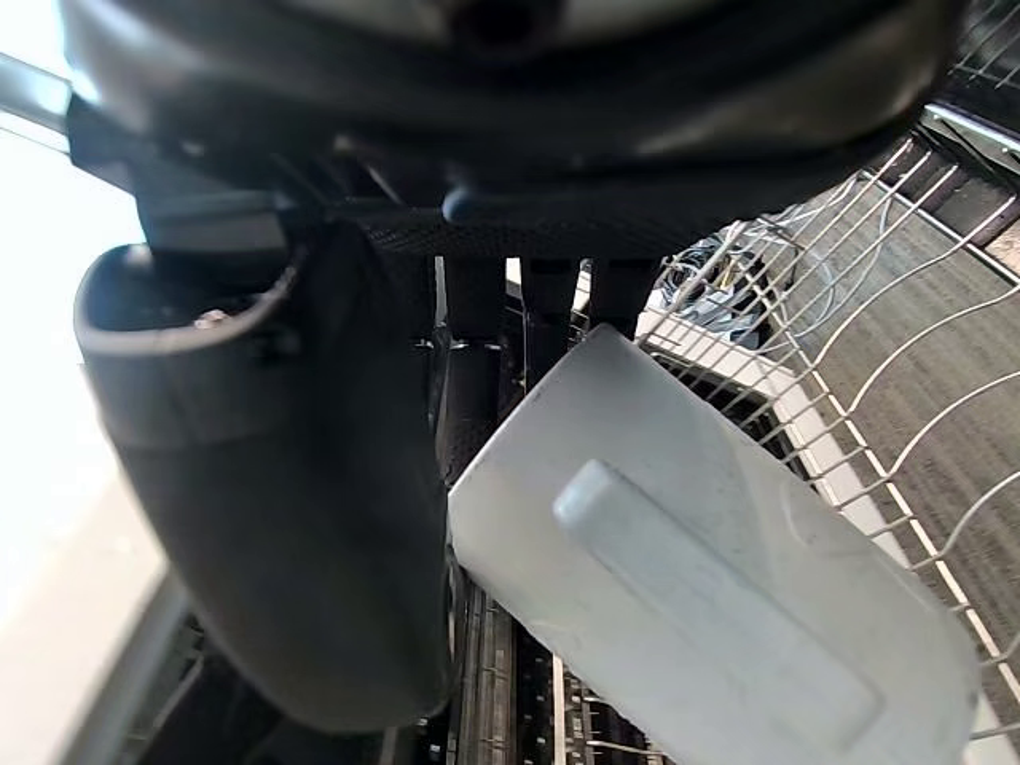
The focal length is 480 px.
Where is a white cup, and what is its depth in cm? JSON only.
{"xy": [702, 638], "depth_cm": 8.9}
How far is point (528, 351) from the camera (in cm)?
13.5
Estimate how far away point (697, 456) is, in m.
0.098
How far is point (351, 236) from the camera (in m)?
0.055
